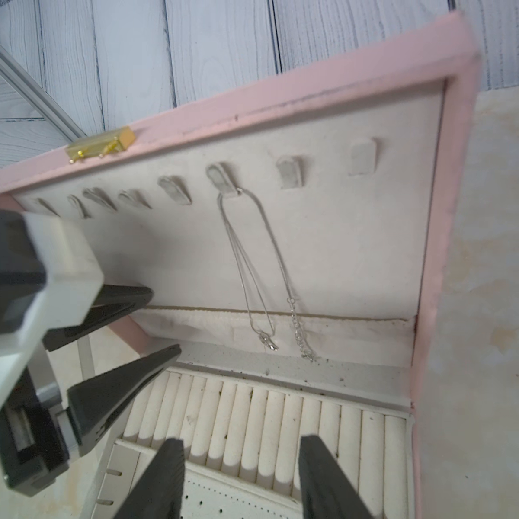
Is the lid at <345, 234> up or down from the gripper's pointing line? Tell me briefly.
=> The gripper should go up.
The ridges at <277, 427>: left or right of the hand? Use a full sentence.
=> Relative to the gripper, the ridges at <277, 427> are on the right.
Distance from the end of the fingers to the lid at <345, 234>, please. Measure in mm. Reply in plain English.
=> Straight-line range from the fingertips to the lid at <345, 234>: 83 millimetres.
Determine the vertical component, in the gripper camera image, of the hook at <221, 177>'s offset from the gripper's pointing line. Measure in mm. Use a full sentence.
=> Viewed through the wrist-mounted camera, the hook at <221, 177> is displaced vertically from the gripper's boresight by 68 millimetres up.
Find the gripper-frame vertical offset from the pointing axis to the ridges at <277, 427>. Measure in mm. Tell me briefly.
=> It's 100 millimetres down in the gripper's frame.
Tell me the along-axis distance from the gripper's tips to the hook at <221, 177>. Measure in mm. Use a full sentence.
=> For the fingertips to be even with the hook at <221, 177>, the arm must advance 57 millimetres.
